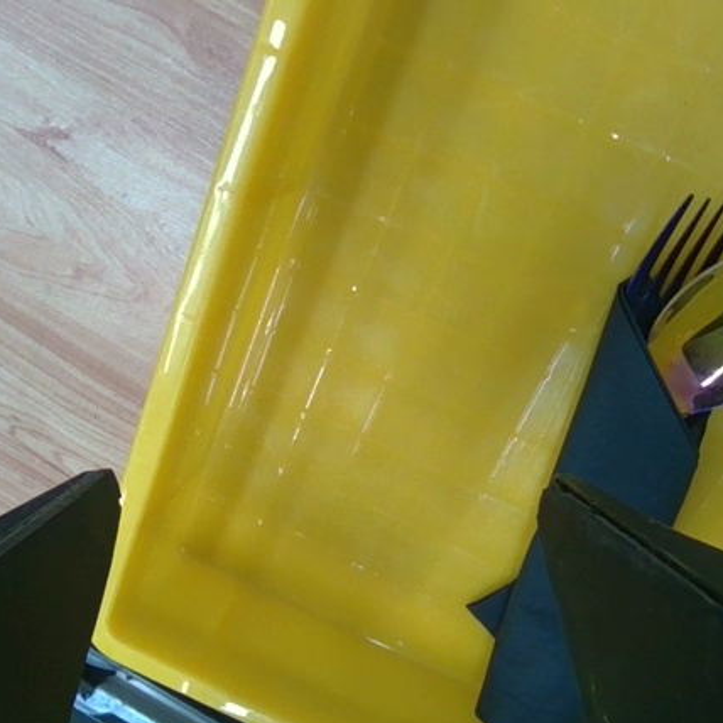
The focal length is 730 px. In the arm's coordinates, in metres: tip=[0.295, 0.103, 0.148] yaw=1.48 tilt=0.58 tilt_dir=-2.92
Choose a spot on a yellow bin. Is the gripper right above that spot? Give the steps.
Yellow bin: pixel (377, 389)
Going straight down, the gripper lands at: (398, 330)
Error right in the picture ≈ -0.008 m
Error up in the picture ≈ -0.025 m
Picture right, in the arm's axes = (cos(yaw), sin(yaw)) = (cos(1.48), sin(1.48)) = (0.091, 0.996)
Picture up, in the arm's axes = (-sin(yaw), cos(yaw)) = (-0.996, 0.091)
Move = error right × picture right + error up × picture up = -0.008 × (0.091, 0.996) + (-0.025) × (-0.996, 0.091) = (0.024, -0.010) m
Target = tip + move = (0.295, 0.103) + (0.024, -0.010) = (0.319, 0.093) m
Distance to move = √(0.024² + (-0.010)²) = 0.026 m
Lined up (within 0.02 m)? 0.026 ≥ 0.02, so no
